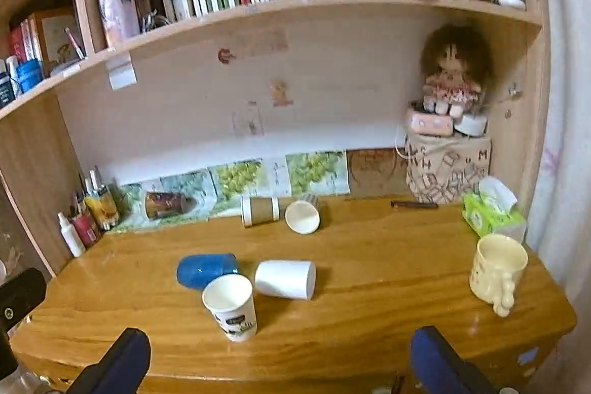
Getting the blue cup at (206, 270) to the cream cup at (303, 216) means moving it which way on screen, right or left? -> Right.
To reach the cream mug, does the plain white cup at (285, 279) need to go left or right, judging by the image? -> Right.
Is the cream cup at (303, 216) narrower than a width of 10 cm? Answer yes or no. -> Yes.
